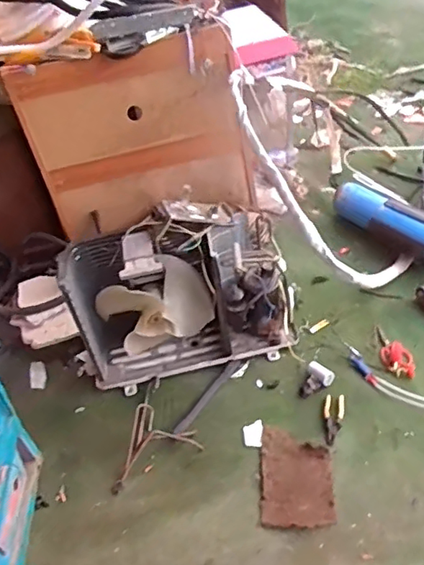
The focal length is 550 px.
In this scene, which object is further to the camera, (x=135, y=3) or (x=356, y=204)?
(x=356, y=204)

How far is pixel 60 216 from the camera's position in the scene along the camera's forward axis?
2611 millimetres

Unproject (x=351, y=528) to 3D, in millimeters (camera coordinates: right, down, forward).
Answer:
(406, 717, 1574)

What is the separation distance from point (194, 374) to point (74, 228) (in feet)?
3.291

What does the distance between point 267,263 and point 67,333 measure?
95.9 cm

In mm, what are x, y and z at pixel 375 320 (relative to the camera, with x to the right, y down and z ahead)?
(644, 152, 2149)

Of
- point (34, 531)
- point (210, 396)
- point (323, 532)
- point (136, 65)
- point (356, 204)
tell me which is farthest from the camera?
point (356, 204)

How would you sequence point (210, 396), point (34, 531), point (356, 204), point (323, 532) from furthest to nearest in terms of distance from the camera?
point (356, 204), point (210, 396), point (34, 531), point (323, 532)

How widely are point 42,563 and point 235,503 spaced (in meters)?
0.615

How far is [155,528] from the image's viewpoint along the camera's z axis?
5.578 ft

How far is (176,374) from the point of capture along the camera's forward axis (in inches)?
83.01

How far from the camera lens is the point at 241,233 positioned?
189.2 cm

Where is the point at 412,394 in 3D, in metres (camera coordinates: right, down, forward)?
(0.679, 0.382, 1.840)

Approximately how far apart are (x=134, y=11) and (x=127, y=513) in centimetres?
182.7

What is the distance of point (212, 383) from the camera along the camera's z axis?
2.041 meters

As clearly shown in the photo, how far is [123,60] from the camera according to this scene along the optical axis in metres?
2.188

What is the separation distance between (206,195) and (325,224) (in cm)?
57.1

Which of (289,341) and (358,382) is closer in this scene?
(358,382)

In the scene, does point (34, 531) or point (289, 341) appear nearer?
point (34, 531)

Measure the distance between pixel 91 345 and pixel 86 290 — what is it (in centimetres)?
24.9

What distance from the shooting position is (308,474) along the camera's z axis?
1716 mm

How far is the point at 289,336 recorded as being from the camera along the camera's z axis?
6.912ft

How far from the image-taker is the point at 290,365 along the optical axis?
2026 mm
